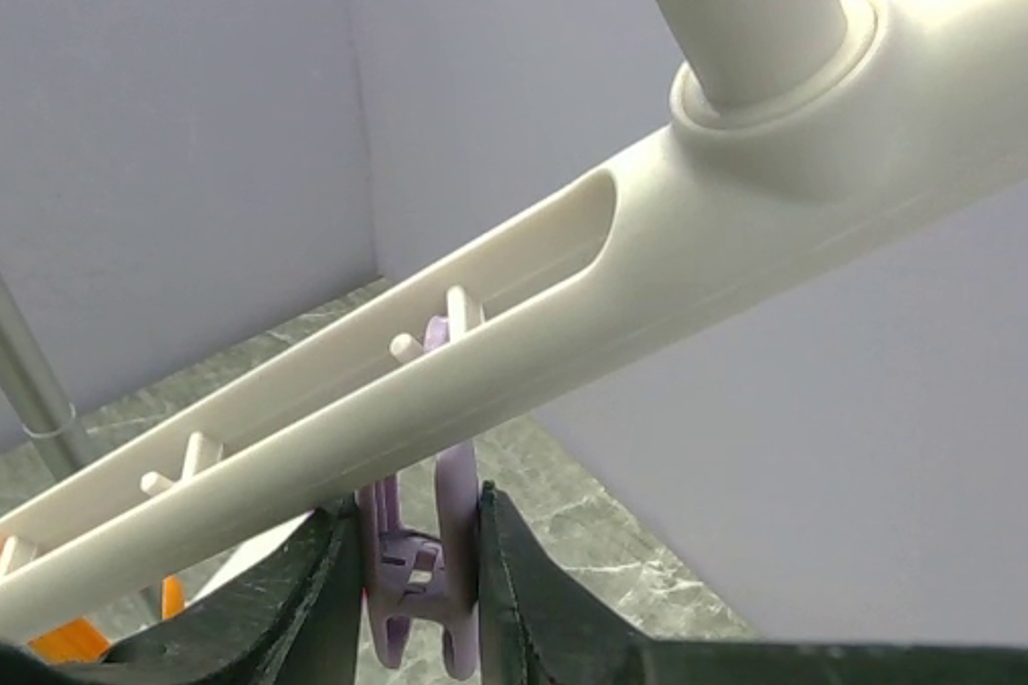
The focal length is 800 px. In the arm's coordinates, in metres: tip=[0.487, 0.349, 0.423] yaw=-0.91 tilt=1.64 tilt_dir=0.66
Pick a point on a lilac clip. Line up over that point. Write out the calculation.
Lilac clip: at (422, 574)
Where the gripper would land: (420, 506)
Gap right in the picture ~ 0.000 m
Gap up in the picture ~ -0.014 m
Picture right, in the arm's axes = (cos(yaw), sin(yaw)) = (cos(-0.91), sin(-0.91)) = (0.614, -0.790)
Picture up, in the arm's axes = (-sin(yaw), cos(yaw)) = (0.790, 0.614)
Move = gap right * picture right + gap up * picture up = 0.000 * (0.614, -0.790) + (-0.014) * (0.790, 0.614) = (-0.011, -0.009) m
Target = tip + move = (0.487, 0.349) + (-0.011, -0.009) = (0.476, 0.340) m
Length of the move = sqrt((-0.011)**2 + (-0.009)**2) = 0.014 m
Lined up already (within 0.02 m)? 0.014 < 0.02, so yes
